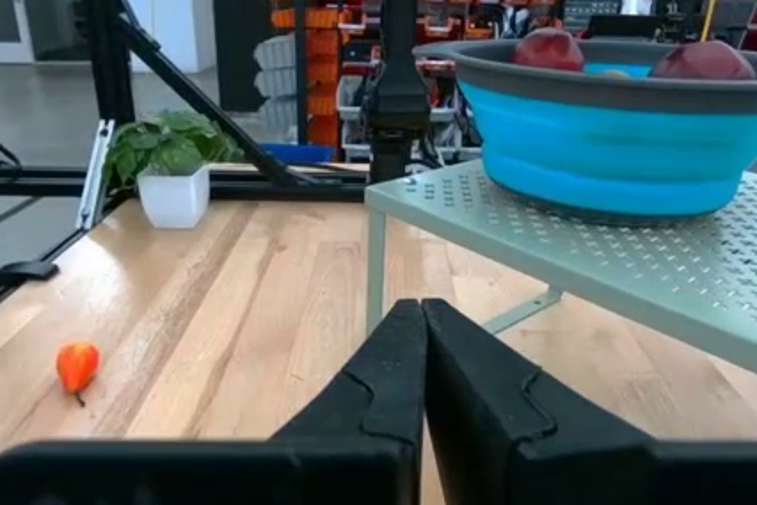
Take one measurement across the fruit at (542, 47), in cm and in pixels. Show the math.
True size ~ 4.2 cm
Endpoints: (517, 45), (582, 51)
Size in pixels = sqrt((582 - 517)**2 + (51 - 45)**2) = 65 px
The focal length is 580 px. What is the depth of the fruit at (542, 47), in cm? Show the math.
Distance = focal length * true size / size in pixels = 580 * 4.2 / 65 = 37.5 cm
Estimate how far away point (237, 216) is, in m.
0.737
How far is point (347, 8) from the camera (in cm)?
248.6
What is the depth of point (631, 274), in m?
0.251
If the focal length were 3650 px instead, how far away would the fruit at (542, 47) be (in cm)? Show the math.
Distance = focal length * true size / size in pixels = 3650 * 4.2 / 65 = 235.8 cm
